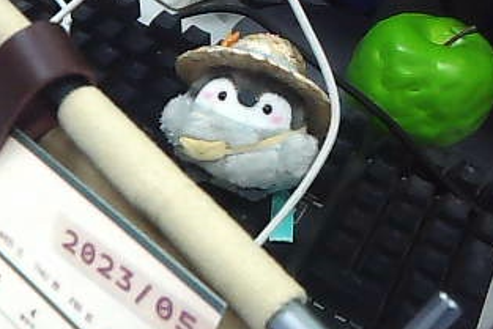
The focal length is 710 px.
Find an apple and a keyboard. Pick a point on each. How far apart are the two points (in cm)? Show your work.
Apple: at (429, 68), depth ~ 38.1 cm
Keyboard: at (383, 241), depth ~ 32.7 cm
Difference across the image ~ 9.9 cm
Depth difference = 38.1 - 32.7 = 5.4 cm
Distance = sqrt(difference across the image**2 + depth difference**2) = sqrt(9.9**2 + 5.4**2) = 11.3 cm
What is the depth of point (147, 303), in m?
0.153
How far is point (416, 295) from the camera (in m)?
0.310
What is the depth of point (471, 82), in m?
0.381
